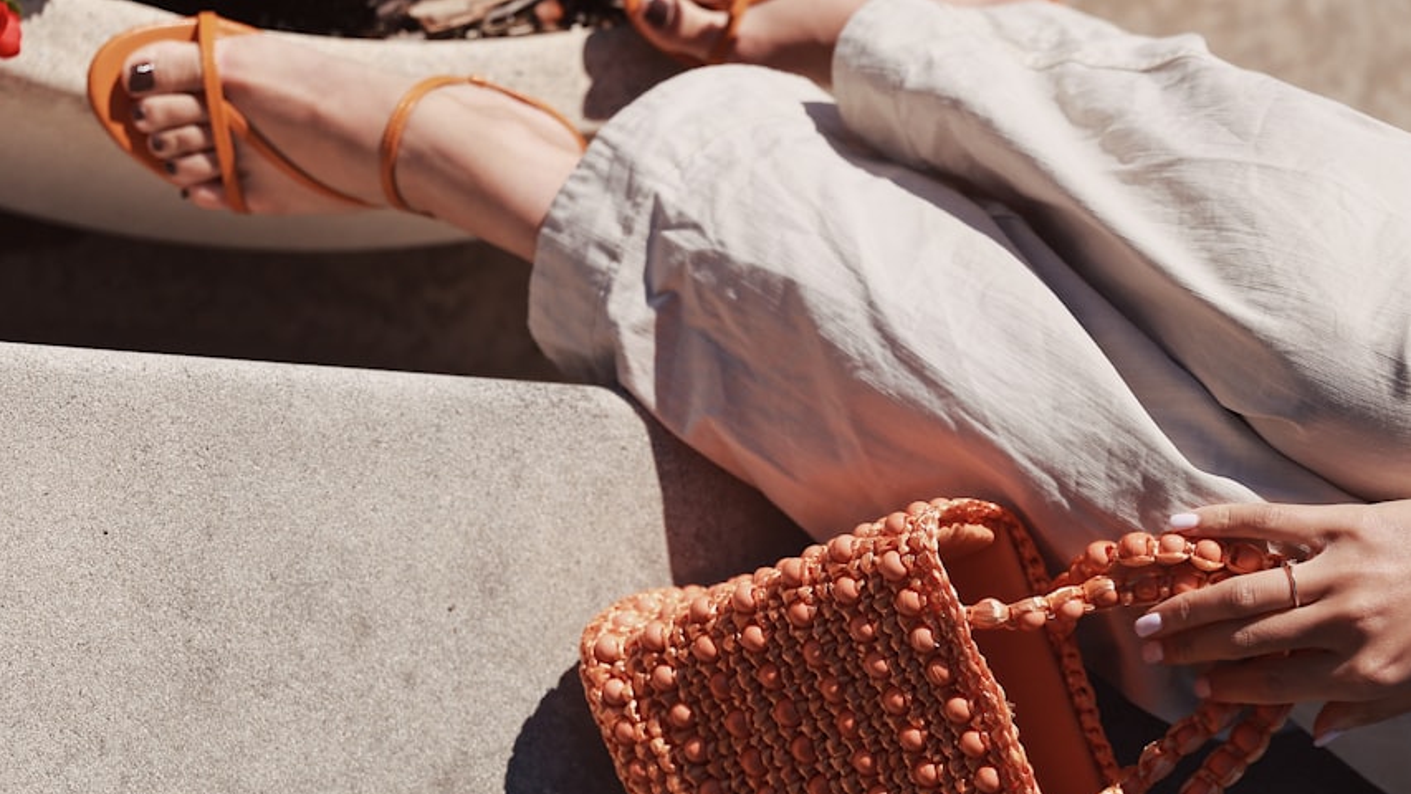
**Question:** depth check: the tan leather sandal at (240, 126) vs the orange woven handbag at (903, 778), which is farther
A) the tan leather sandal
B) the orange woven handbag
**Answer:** A

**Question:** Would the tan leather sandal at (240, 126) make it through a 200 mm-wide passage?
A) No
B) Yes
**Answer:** B

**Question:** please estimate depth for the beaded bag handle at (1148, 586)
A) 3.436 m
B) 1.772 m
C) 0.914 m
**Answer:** C

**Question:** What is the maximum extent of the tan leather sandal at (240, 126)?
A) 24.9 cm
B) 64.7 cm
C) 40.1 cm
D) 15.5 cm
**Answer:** A

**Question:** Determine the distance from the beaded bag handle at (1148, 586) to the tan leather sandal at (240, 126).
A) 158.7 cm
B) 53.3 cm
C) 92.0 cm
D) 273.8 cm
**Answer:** B

